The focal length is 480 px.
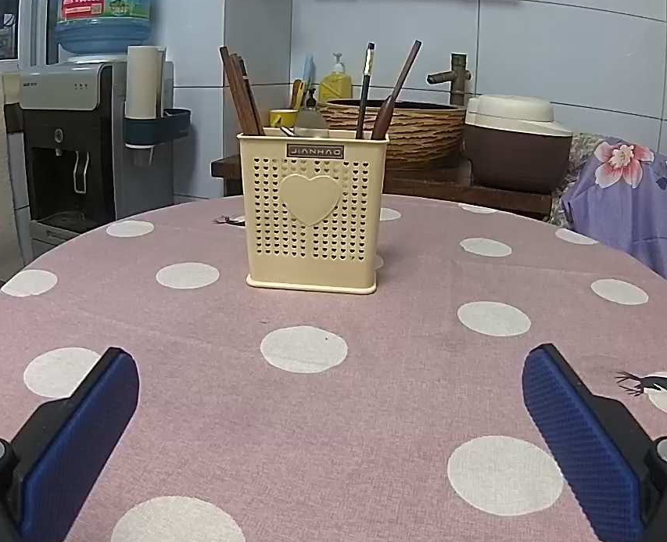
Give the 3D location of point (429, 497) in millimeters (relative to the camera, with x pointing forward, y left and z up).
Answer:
(247, -54, -129)

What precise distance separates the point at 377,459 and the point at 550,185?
81.8 cm

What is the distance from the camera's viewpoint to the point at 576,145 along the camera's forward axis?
1.054 m

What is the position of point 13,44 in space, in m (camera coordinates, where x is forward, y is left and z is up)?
(0.998, 0.890, 0.595)

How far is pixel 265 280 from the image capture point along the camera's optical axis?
498mm

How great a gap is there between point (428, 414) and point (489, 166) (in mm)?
738

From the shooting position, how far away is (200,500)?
9.42 inches

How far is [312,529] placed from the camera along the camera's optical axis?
8.93 inches

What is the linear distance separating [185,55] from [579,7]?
113.7 centimetres

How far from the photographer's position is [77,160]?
1.035 m

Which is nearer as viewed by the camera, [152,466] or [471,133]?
[152,466]

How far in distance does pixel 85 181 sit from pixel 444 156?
0.872m

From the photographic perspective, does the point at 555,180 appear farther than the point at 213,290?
Yes

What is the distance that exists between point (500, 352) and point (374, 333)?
0.360 ft

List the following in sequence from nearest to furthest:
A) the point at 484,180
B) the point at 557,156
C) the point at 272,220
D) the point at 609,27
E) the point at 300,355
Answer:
the point at 300,355, the point at 272,220, the point at 557,156, the point at 484,180, the point at 609,27

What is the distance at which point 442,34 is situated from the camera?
127.7cm

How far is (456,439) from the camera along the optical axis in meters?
0.292

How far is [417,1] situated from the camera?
4.133ft

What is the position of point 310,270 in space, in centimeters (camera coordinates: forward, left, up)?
(48.7, 2.3, 0.1)

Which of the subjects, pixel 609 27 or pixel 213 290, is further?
pixel 609 27

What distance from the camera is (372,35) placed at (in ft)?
4.406

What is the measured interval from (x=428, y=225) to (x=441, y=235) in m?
0.038

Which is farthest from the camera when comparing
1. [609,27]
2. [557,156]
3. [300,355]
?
[609,27]
